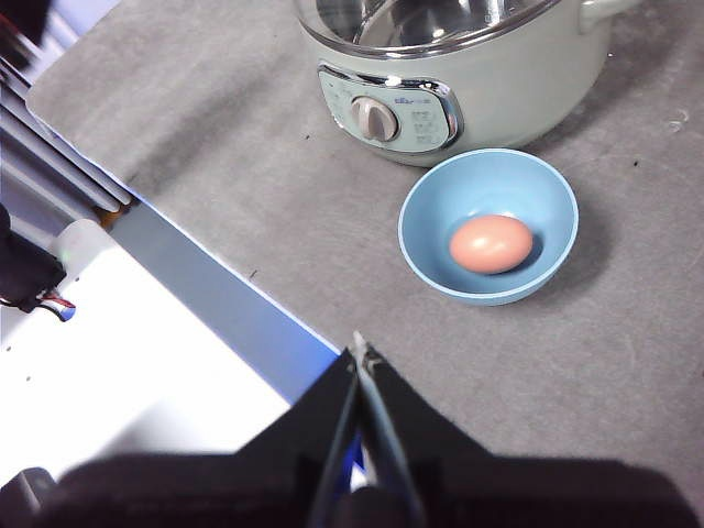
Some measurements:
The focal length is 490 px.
- need width of the brown egg at pixel (492, 244)
Use cm.
- 4.3 cm
- How long would a straight line from the steamer at pixel (517, 94) to the bowl at pixel (429, 209) be? Use cm.
- 10.2 cm
- Give me the longest visible dimension of the brown egg at pixel (492, 244). Use cm.
- 6.0 cm
